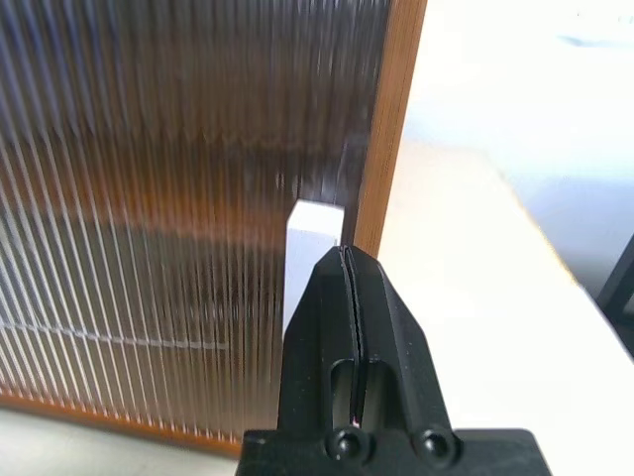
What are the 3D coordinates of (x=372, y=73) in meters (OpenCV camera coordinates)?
(0.016, -0.044, 0.104)

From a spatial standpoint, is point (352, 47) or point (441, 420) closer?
point (441, 420)

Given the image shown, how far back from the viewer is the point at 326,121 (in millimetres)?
114

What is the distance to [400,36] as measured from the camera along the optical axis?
10.4 cm

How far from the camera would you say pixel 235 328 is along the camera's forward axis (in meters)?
0.154

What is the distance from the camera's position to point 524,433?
0.207 ft

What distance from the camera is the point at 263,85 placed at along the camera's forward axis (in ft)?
0.379

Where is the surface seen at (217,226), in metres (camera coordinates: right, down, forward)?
(-0.034, -0.004, 0.141)

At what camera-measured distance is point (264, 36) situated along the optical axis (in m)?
0.108

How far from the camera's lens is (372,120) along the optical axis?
0.361 feet

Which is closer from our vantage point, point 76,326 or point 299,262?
point 299,262

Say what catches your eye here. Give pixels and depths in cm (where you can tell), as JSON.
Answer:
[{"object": "white handle", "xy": [312, 260]}, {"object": "cabinet", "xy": [395, 110], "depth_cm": 10.9}]

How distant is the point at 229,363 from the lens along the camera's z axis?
0.172 m

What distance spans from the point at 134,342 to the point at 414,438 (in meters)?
0.152

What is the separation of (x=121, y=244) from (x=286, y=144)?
79mm

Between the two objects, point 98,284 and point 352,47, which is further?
point 98,284

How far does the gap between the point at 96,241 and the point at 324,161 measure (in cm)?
9.5

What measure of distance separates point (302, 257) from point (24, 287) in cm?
13.4
